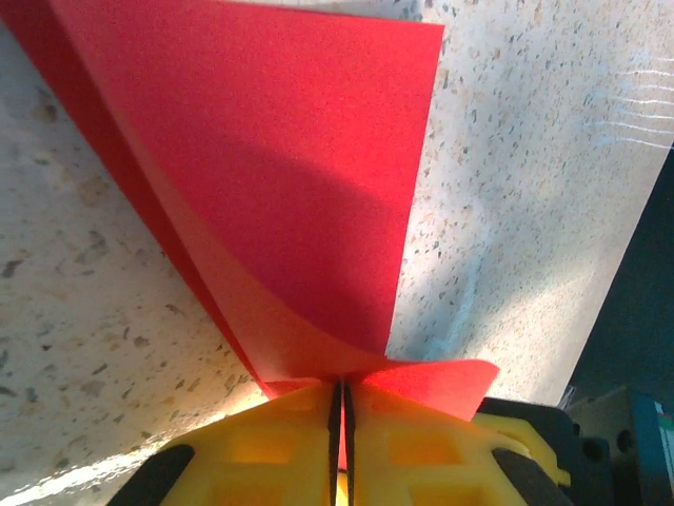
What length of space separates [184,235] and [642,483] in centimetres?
13.6

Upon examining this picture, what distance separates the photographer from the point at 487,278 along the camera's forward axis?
18.5 centimetres

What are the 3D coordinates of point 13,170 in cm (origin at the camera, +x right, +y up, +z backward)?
(-4.0, 1.0, -5.1)

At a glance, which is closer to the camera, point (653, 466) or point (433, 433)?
point (433, 433)

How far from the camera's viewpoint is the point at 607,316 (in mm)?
591

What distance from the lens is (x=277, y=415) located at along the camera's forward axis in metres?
0.074

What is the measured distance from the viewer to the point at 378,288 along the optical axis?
11.2 cm

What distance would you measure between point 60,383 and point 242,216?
0.039 m

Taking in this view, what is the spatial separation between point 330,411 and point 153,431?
36mm

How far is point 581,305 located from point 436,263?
34.7cm

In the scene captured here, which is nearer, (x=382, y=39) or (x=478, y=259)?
(x=382, y=39)

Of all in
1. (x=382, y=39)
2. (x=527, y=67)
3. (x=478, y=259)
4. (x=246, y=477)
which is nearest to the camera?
(x=246, y=477)

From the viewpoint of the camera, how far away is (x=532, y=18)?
0.132 metres

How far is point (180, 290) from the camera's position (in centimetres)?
7.4

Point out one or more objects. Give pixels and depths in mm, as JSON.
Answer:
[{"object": "paper", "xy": [274, 159], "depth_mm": 73}]

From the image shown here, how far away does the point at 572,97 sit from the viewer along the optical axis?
184mm

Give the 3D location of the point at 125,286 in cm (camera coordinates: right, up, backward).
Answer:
(-3.4, -0.5, -6.6)

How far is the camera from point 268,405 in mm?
77
